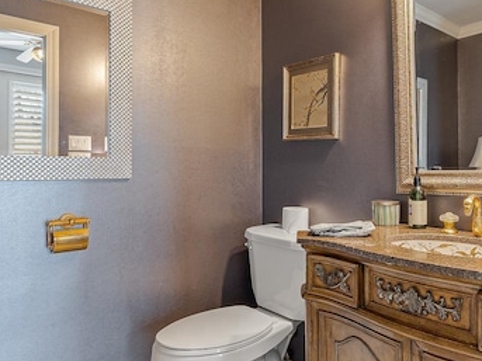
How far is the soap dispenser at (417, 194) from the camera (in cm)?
144.9
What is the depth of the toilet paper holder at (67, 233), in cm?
159.0
